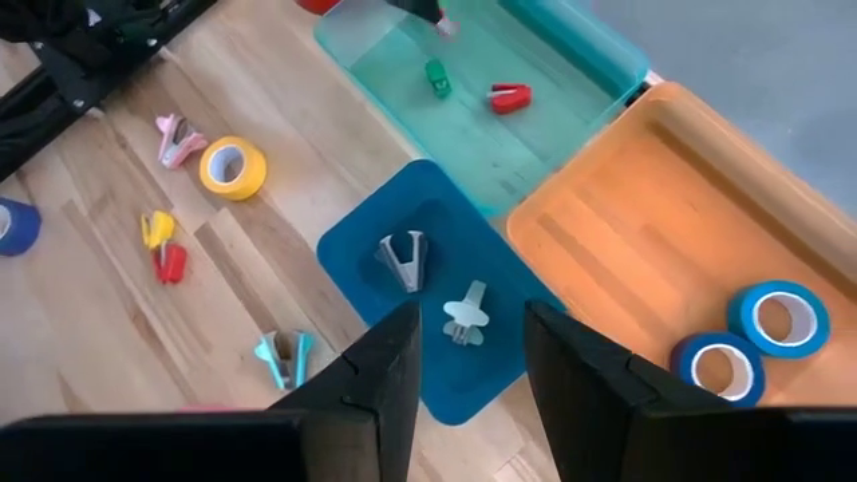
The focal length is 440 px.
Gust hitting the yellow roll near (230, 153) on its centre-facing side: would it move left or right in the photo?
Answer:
Left
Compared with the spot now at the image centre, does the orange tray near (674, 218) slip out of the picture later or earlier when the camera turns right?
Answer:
Later
